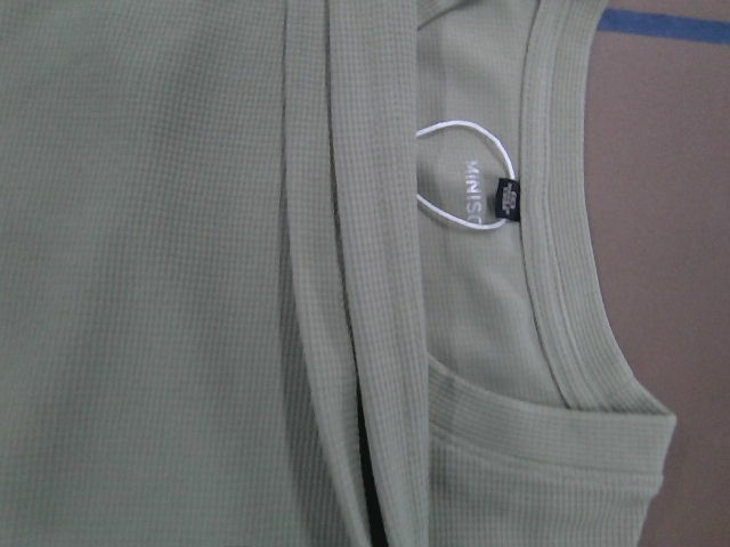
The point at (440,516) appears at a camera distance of 174mm.
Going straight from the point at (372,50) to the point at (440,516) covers 164mm.
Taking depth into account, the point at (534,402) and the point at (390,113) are 114mm apart.
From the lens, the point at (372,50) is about 192mm away.
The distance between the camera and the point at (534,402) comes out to 183mm.
